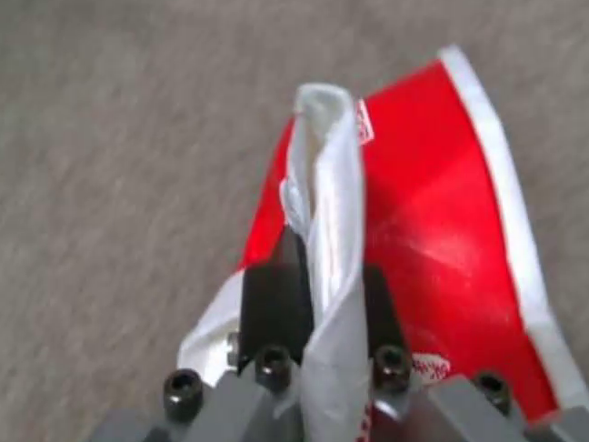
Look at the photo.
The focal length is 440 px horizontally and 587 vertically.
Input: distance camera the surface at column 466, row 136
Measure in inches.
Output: It's 6.0in away.
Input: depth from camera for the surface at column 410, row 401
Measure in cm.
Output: About 9.1cm.
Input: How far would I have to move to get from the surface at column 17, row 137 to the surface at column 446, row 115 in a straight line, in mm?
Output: 157mm or so.
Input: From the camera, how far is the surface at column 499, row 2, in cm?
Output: 18.6cm.
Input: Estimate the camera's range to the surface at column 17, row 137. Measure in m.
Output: I'd estimate 0.164m.
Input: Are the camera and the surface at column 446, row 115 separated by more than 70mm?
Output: yes
